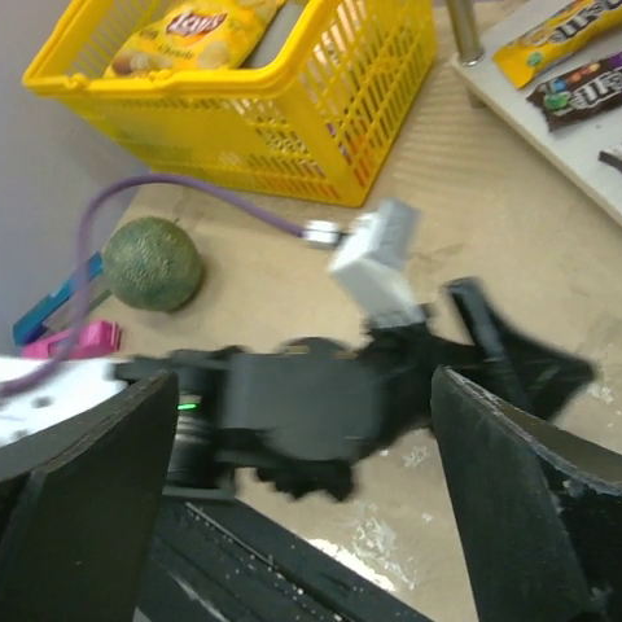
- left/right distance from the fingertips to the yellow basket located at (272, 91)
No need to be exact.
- My estimate is 3 cm left.
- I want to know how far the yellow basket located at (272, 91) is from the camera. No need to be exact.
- Close to 42 cm.
